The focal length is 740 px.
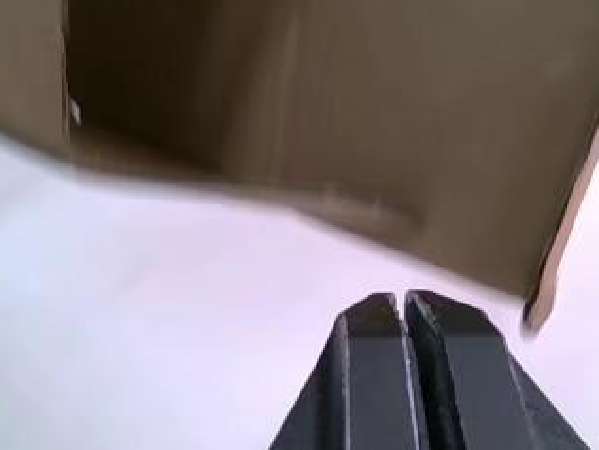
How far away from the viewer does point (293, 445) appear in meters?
0.068

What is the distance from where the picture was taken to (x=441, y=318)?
81mm

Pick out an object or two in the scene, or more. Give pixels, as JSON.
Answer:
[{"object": "box", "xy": [456, 50]}]

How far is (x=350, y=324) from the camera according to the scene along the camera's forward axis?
82 millimetres

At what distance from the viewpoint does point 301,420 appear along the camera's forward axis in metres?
0.071
